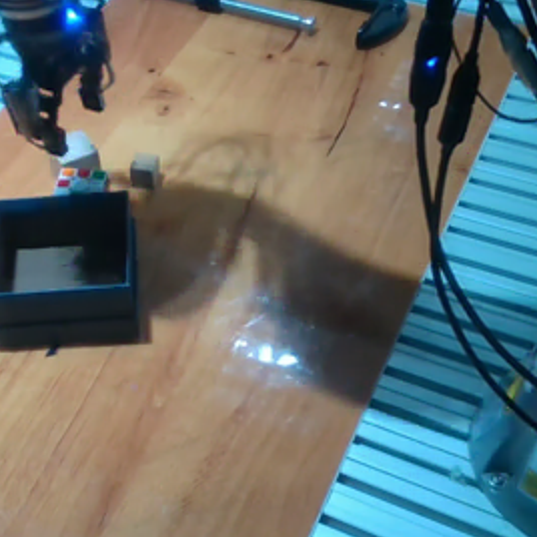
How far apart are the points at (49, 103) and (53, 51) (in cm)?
6.2
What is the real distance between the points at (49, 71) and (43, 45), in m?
0.039
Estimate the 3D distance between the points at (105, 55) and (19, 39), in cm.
12.4
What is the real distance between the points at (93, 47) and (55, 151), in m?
0.118
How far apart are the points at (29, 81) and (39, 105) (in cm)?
3.8
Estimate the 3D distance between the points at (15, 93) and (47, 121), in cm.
5.4
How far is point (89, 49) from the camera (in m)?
0.947
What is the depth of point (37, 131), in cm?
88.6
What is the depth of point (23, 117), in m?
0.872
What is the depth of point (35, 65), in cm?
85.6
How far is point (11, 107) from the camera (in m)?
0.870
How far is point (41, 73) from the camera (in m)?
0.863
